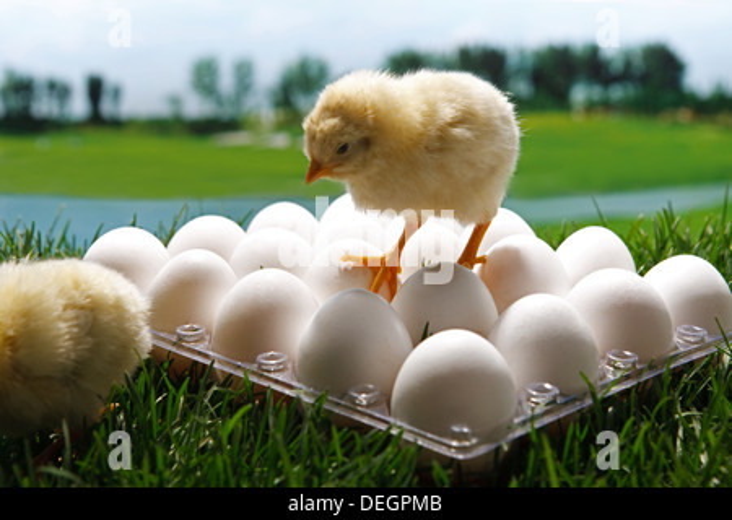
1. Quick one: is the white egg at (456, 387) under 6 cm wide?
Yes.
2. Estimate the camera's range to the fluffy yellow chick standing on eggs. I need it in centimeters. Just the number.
51
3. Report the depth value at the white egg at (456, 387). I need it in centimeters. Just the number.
46
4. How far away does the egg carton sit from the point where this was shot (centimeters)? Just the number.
46
